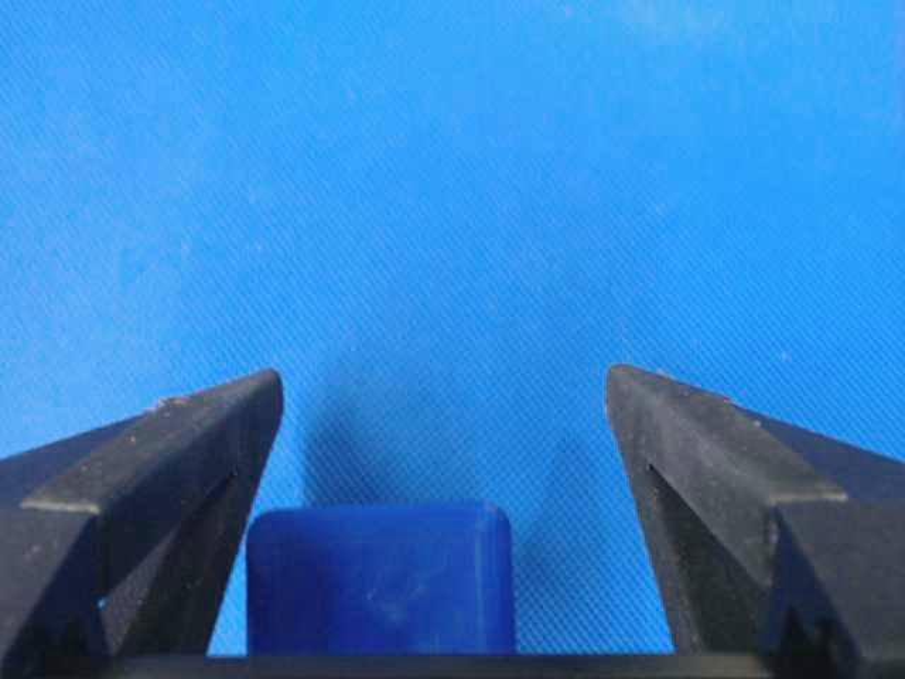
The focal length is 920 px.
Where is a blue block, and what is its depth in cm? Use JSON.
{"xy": [349, 579], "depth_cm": 13.1}
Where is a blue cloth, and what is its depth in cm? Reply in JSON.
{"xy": [439, 211], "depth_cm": 18.4}
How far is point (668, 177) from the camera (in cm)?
18.9
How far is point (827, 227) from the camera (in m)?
0.188
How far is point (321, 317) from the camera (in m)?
0.179
